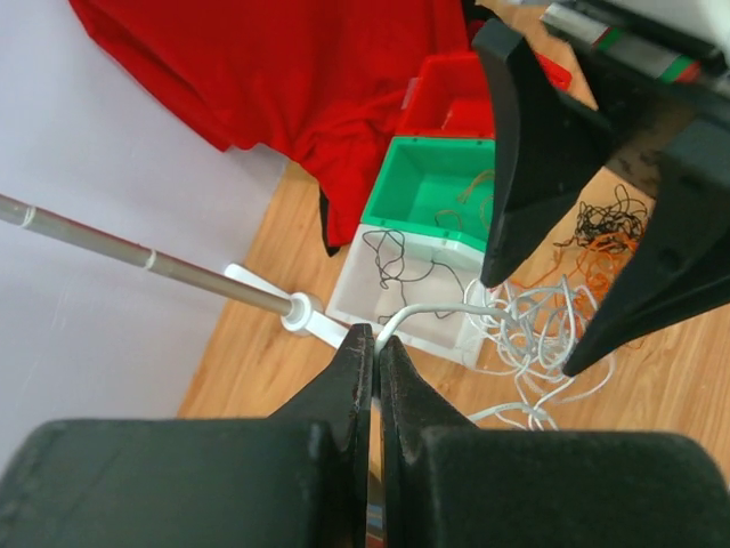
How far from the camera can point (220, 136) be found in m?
0.72

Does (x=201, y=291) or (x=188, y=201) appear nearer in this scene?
(x=188, y=201)

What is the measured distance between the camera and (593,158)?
21.6 cm

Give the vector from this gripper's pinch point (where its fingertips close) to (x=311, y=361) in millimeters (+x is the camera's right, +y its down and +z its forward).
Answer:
(-77, 101, 536)

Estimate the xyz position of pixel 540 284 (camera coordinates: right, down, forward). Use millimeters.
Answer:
(193, 12, 537)

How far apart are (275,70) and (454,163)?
27.8cm

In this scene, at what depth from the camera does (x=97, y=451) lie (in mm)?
34

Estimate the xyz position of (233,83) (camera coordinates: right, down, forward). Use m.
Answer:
(-0.177, -0.256, 0.668)

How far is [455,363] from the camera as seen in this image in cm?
56.5

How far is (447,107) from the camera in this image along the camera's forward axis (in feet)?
2.23

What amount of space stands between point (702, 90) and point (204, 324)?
30.84 inches

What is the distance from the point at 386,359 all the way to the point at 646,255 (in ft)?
0.32

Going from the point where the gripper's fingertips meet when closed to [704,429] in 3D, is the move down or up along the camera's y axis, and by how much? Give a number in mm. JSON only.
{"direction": "down", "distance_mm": 115}

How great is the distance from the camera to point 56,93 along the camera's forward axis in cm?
58.8

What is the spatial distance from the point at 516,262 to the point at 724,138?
0.413ft

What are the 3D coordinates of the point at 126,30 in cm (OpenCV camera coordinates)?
(-28.5, -29.1, 59.4)

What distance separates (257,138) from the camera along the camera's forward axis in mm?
732

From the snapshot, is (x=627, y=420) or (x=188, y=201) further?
(x=188, y=201)

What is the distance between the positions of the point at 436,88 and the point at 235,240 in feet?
1.31

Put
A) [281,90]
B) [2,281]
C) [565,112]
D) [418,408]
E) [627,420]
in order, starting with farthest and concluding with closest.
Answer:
[281,90], [2,281], [627,420], [565,112], [418,408]

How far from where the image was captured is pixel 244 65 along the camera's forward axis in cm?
65.9

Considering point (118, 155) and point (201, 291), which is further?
point (201, 291)

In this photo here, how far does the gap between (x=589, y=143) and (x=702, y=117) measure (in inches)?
3.54

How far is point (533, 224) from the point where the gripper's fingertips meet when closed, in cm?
11.4

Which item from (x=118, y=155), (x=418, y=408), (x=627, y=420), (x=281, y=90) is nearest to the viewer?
(x=418, y=408)

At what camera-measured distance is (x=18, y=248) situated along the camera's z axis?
0.60 metres

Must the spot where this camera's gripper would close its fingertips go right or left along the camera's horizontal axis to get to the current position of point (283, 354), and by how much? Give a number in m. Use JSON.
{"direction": "left", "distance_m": 0.122}
